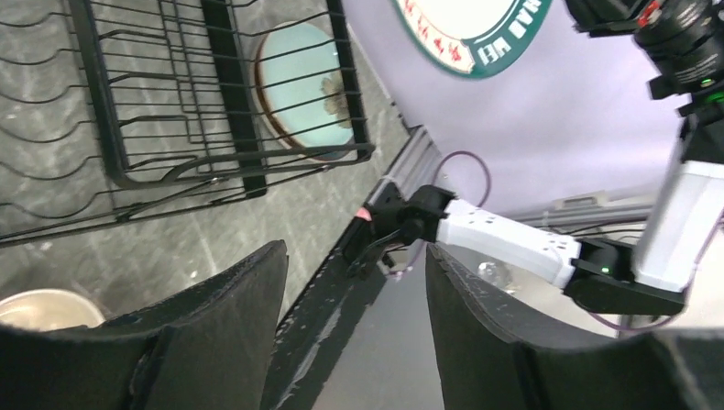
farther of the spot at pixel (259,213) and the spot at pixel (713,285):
The spot at pixel (713,285)
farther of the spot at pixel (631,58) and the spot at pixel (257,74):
The spot at pixel (631,58)
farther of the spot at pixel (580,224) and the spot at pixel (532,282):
The spot at pixel (532,282)
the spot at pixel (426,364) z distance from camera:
0.77 metres
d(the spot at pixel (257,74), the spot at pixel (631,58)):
0.57 metres
